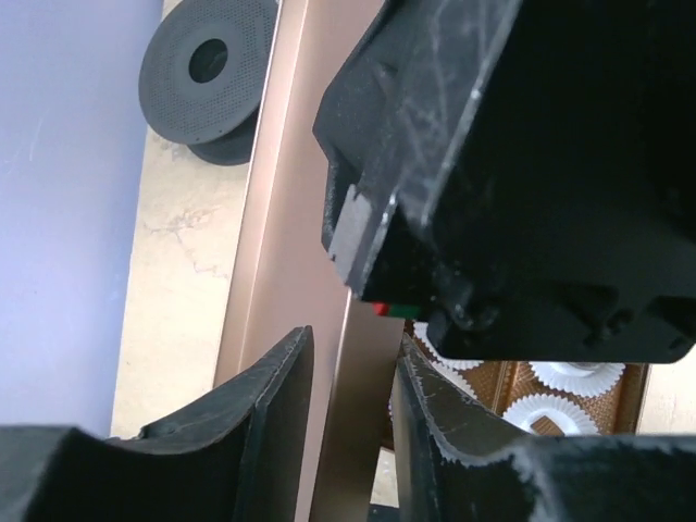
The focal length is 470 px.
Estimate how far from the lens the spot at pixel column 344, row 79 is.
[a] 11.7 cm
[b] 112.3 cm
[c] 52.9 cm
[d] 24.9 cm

[a] 11.7 cm

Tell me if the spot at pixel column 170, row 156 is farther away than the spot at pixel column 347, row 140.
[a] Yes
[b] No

[a] Yes

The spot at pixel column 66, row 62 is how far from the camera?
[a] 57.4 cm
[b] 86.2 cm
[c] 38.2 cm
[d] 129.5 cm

[a] 57.4 cm

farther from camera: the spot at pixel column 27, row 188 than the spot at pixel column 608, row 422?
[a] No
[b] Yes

[b] Yes

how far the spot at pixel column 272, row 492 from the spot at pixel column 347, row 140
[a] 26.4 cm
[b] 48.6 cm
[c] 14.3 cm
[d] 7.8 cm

[d] 7.8 cm

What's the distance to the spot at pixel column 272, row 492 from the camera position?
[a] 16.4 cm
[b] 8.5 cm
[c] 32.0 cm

[b] 8.5 cm

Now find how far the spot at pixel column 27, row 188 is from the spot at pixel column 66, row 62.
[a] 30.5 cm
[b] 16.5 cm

[b] 16.5 cm

